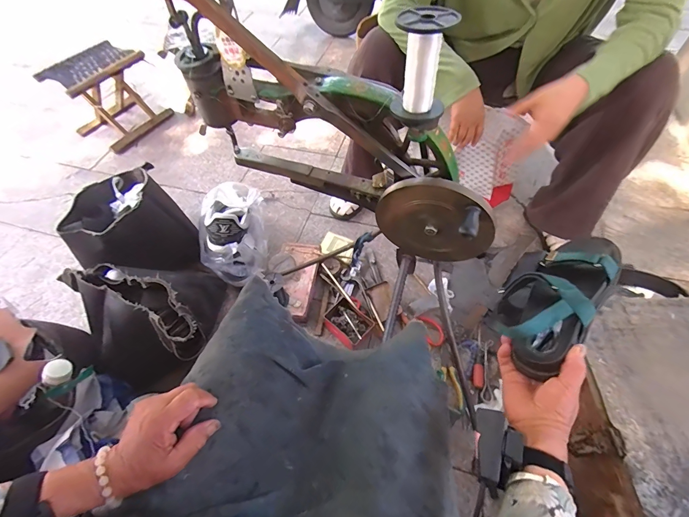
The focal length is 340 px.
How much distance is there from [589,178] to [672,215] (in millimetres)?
469

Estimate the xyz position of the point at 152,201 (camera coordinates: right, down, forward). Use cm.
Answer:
(-49.8, -14.9, 87.6)

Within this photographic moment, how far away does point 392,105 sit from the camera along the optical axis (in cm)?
36.4

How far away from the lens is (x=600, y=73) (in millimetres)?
596

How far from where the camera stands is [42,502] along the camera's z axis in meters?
0.30

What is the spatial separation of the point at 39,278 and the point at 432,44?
1397mm

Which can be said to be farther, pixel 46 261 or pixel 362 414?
pixel 46 261

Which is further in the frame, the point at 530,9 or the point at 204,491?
the point at 530,9

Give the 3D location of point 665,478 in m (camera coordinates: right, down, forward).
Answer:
(0.462, 0.317, 0.487)

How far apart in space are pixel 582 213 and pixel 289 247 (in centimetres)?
75.2

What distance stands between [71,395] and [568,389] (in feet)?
2.69

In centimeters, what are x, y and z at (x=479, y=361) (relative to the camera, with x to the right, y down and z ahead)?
(31.7, 24.1, 79.0)

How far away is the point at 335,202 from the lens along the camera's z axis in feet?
3.54

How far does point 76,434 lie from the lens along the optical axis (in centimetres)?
63.6

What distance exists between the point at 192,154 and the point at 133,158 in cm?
29.9

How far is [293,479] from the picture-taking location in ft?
1.33

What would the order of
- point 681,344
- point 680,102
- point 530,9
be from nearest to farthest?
point 681,344 → point 530,9 → point 680,102

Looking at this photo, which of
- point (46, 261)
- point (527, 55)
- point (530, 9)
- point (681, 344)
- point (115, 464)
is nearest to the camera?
point (115, 464)

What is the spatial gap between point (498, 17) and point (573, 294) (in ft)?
2.04

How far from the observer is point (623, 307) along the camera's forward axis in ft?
2.04

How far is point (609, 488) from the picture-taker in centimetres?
51.3

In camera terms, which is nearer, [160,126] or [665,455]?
[665,455]

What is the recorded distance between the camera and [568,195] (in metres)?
0.82
